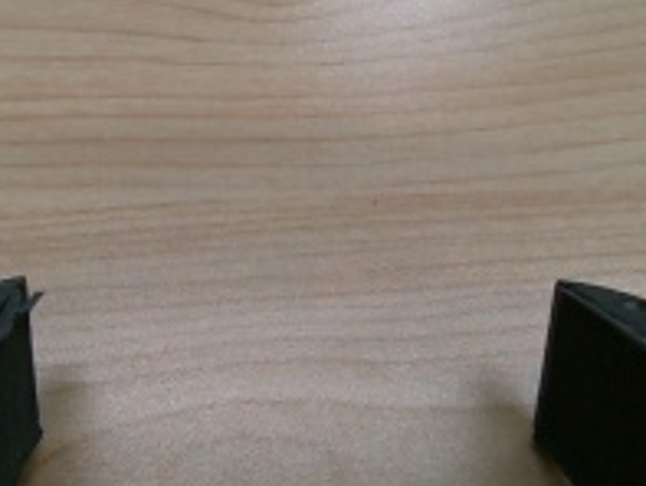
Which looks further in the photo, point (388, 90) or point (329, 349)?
point (388, 90)

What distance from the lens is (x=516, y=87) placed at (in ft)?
0.469

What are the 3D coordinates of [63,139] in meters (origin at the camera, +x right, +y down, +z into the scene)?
(-0.047, -0.019, 0.125)

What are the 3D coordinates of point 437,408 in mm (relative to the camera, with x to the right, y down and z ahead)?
(17, 25, 108)

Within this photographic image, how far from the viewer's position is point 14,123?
0.126 m

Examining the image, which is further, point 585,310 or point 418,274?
point 418,274

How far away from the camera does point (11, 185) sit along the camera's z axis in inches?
4.69

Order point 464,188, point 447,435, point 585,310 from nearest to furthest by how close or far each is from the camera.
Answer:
point 585,310 → point 447,435 → point 464,188

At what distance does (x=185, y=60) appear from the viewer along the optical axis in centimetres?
13.8

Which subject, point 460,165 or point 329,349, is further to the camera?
point 460,165

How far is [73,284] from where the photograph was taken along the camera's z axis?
4.36 inches

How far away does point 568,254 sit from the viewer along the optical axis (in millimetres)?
125

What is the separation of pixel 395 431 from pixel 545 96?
7.3cm

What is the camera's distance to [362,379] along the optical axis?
10.9cm

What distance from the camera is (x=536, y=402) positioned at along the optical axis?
11.0cm

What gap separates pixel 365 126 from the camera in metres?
0.134

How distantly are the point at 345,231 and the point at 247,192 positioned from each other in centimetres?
1.8

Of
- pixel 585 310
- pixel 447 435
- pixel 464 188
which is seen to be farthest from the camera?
pixel 464 188

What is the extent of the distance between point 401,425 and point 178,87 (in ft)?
0.243

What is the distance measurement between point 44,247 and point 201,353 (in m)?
0.032

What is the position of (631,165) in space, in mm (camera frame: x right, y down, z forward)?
(54, -13, 136)

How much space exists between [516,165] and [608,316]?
5.5 centimetres

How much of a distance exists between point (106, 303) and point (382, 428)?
0.047 meters
